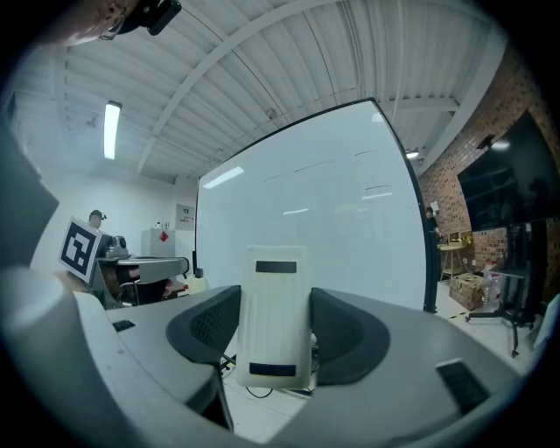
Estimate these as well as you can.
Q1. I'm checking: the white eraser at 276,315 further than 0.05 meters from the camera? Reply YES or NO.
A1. YES.

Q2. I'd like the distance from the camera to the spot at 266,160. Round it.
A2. Approximately 0.59 meters.

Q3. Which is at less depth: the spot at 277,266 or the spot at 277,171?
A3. The spot at 277,266.

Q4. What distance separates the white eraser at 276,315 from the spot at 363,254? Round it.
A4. Approximately 0.37 meters.

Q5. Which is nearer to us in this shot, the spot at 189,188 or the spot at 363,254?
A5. The spot at 363,254.

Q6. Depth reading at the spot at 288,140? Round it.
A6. Approximately 0.55 meters.

